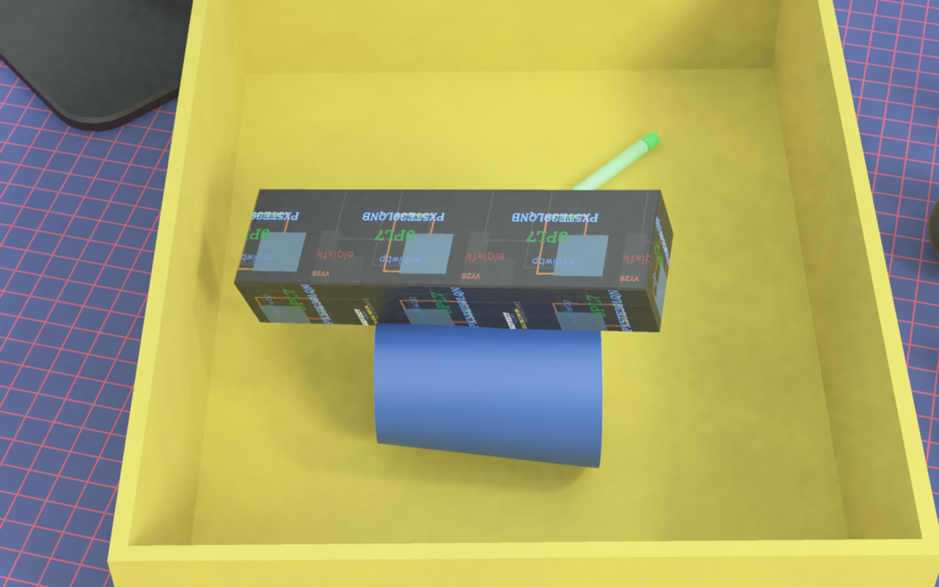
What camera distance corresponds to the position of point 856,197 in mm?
785

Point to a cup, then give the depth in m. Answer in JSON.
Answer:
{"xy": [491, 391], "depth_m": 0.788}

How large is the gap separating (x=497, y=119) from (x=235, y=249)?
0.162 meters

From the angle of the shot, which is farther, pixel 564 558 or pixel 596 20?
pixel 596 20

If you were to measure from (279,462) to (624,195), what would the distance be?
20.2 cm

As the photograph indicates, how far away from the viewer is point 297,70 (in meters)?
1.015

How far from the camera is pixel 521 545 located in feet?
2.199

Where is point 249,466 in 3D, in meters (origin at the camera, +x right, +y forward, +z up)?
(-0.099, 0.841, -0.078)

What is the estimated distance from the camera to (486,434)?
2.613 feet

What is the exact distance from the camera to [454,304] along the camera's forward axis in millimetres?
785

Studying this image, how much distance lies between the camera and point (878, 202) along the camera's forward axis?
94.9 cm

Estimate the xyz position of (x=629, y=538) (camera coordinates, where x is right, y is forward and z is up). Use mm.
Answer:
(70, 811, -107)

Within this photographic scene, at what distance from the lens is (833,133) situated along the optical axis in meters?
0.834

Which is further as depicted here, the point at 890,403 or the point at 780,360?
the point at 780,360

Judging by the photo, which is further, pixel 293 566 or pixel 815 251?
pixel 815 251

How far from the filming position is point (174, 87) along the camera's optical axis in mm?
1002

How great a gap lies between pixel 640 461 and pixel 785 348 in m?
0.098

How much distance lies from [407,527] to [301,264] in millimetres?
125
